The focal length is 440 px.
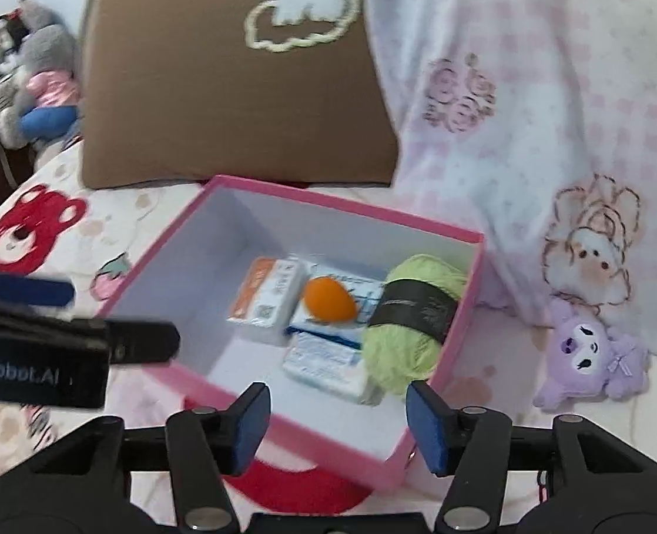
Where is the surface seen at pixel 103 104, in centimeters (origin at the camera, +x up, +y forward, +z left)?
(27.4, 62.1, 37.2)

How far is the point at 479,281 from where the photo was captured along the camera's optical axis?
0.371 m

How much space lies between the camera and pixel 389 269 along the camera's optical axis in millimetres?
438

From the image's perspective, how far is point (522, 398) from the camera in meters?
0.353

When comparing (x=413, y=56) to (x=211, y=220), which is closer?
(x=413, y=56)

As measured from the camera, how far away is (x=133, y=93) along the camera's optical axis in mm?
591

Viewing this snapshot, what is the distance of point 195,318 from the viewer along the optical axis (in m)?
0.472

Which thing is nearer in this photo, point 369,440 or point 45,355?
point 45,355

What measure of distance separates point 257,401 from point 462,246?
284 mm

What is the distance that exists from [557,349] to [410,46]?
31.5 cm

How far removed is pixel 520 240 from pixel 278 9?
0.380 meters

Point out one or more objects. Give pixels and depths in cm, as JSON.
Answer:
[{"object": "pink box", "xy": [297, 430], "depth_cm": 27.2}, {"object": "purple plush toy", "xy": [591, 356], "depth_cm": 32.5}, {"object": "orange egg-shaped sponge", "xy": [329, 300], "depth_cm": 39.9}, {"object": "brown pillow", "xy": [233, 80], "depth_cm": 51.8}, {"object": "pink checked pillow", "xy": [603, 121], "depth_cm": 31.3}, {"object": "green yarn ball", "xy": [412, 327], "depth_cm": 32.6}]

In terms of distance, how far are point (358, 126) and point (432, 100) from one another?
0.382 ft

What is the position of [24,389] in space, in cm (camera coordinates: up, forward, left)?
(-3.1, 9.3, 8.1)

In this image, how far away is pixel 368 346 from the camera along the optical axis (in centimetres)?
34.9

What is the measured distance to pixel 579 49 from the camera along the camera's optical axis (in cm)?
30.1

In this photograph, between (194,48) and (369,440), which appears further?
(194,48)

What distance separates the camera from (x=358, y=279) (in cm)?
44.6
